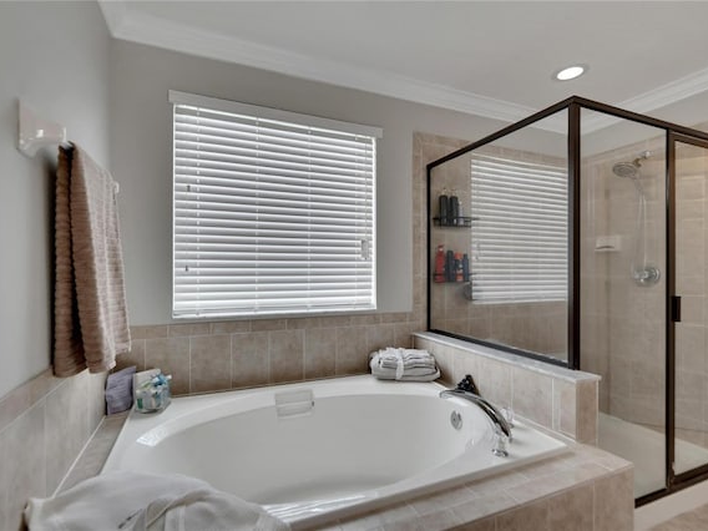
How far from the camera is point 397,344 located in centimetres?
229

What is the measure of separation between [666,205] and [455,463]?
170 cm

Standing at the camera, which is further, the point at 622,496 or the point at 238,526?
the point at 622,496

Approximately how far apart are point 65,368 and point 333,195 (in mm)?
1530

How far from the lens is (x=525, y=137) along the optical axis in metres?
1.89

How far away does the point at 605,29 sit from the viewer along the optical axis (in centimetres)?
177

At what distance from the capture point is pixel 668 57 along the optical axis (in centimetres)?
200

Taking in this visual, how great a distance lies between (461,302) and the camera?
2292mm

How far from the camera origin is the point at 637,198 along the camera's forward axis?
1.95 meters

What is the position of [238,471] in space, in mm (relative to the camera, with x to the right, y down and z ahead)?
(-531, 950, 1618)

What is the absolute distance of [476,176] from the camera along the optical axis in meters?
2.23

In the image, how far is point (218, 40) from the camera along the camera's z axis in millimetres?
1841

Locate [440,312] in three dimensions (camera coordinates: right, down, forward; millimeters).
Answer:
(584, 314, 2355)

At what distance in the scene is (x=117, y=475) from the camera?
101 cm

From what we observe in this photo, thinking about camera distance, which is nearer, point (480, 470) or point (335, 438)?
point (480, 470)

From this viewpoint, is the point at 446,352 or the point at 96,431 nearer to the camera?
the point at 96,431

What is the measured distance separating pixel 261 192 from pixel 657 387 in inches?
92.1

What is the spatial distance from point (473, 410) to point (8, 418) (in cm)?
159

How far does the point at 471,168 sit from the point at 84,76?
2.00m

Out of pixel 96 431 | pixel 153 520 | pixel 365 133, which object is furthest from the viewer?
pixel 365 133

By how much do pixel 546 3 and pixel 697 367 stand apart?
6.64ft

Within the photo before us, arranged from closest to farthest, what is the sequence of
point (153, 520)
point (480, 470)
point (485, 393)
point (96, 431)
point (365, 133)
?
1. point (153, 520)
2. point (480, 470)
3. point (96, 431)
4. point (485, 393)
5. point (365, 133)

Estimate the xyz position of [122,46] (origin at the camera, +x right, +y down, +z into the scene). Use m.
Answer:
(-1.13, -1.08, 1.72)
